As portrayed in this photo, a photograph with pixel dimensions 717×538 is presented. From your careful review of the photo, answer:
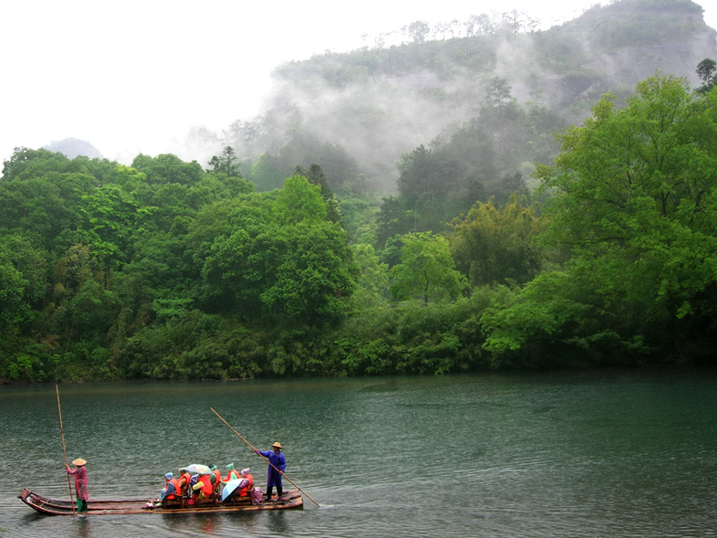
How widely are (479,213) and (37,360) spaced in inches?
1730

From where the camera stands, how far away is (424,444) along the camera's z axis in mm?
25421

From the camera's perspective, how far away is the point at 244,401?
1593 inches

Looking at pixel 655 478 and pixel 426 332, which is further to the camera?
pixel 426 332

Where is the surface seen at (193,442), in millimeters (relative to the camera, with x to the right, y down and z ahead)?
(-7087, 7440, 28052)

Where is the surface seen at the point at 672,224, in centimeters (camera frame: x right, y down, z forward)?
(1888, -269, 3934)

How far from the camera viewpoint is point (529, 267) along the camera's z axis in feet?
203

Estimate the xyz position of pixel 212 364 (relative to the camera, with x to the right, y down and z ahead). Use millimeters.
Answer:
(-13052, 8567, 58460)

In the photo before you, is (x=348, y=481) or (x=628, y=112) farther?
(x=628, y=112)

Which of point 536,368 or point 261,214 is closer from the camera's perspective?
point 536,368

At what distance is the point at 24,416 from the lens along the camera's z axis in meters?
36.6

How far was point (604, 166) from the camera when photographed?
141 ft

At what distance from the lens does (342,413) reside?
34.0 m

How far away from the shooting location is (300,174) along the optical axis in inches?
2742

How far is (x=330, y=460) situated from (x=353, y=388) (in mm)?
21563

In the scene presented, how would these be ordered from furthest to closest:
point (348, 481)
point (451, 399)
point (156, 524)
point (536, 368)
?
point (536, 368), point (451, 399), point (348, 481), point (156, 524)

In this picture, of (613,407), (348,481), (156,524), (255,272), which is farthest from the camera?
(255,272)

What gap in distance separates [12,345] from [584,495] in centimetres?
5564

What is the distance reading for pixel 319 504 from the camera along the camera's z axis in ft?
60.8

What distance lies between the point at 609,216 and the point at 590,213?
1.53m

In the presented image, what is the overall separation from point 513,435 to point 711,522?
11279 mm

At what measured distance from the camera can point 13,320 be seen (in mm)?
59793

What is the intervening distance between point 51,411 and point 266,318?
2577 centimetres
